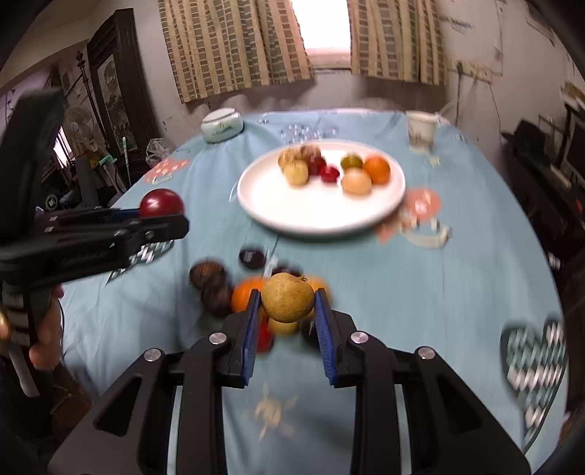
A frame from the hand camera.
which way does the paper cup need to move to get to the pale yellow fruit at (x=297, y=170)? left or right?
left
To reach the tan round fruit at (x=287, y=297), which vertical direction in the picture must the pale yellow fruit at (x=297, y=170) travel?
down
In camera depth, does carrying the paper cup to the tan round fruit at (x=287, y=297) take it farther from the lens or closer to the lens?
closer
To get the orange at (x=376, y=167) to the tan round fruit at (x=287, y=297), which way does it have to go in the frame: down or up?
down
